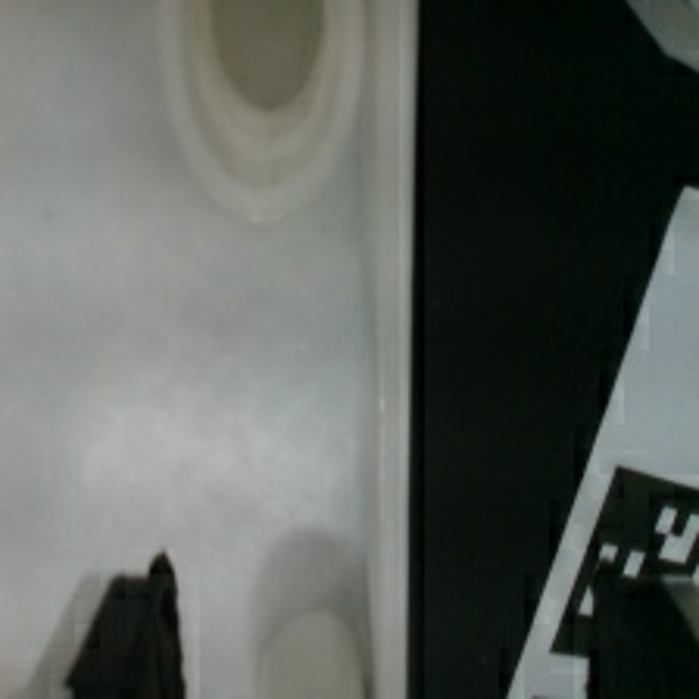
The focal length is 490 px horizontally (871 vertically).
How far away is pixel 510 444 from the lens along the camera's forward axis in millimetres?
149

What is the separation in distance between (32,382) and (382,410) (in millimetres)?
87

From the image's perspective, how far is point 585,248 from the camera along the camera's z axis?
134 millimetres

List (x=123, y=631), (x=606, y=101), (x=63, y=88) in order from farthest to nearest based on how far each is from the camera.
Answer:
(x=606, y=101) > (x=63, y=88) > (x=123, y=631)

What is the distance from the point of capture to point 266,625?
0.497ft

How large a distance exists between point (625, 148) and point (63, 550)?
159mm

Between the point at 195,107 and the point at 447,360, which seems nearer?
the point at 195,107

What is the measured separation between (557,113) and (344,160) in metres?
0.053

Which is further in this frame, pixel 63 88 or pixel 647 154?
pixel 647 154

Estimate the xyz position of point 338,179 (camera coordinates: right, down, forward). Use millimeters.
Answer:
(-4, -22, 117)

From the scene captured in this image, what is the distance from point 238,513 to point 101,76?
7.1 cm

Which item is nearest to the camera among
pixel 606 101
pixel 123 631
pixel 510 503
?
pixel 123 631

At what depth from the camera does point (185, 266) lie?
116mm

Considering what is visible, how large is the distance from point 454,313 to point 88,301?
90mm

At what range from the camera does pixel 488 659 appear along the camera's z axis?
174mm

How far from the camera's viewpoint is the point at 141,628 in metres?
0.072

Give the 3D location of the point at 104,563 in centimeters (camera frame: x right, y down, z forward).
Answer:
(-6.8, 3.4, 13.5)

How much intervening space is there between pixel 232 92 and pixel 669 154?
0.368ft

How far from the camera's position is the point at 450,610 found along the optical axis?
0.164 m

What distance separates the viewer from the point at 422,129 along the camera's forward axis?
11.7cm

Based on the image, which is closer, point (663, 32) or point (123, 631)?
point (123, 631)

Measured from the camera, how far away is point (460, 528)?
15.5 centimetres

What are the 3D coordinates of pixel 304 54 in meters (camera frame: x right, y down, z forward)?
(-0.011, -0.035, 0.107)
